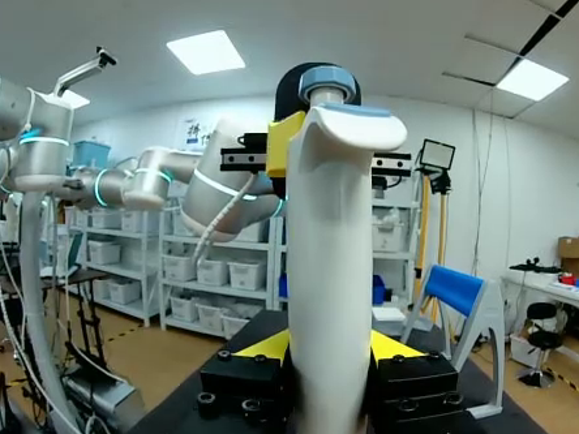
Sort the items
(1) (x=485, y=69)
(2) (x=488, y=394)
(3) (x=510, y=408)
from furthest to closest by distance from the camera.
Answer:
(1) (x=485, y=69) → (2) (x=488, y=394) → (3) (x=510, y=408)

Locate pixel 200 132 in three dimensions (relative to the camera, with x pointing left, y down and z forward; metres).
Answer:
(1.091, -1.010, 3.082)

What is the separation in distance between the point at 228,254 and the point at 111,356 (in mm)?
1567

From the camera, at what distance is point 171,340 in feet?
7.327

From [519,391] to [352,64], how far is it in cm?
308.5

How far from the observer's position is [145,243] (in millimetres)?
2476

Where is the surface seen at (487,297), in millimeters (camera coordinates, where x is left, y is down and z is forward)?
(-299, 123, 328)

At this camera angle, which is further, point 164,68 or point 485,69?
point 164,68

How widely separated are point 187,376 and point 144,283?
1.196 m

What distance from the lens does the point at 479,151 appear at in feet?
8.052

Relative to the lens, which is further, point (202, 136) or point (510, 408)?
point (202, 136)

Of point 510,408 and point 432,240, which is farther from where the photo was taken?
point 432,240

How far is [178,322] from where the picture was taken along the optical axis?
243.2 cm

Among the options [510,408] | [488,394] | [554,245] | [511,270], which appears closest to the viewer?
[510,408]

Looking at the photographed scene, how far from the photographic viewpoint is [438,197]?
97.31 inches

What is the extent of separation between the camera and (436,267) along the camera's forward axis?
58.2 cm

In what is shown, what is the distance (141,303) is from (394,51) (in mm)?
3630

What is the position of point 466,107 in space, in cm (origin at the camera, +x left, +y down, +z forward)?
(-196.9, -131.1, 250.8)

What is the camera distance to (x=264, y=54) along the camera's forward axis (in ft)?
7.220

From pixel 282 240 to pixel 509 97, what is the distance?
2.773m

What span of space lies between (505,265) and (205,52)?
3758 millimetres

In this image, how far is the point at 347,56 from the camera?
2115 mm

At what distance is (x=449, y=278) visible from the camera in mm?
486
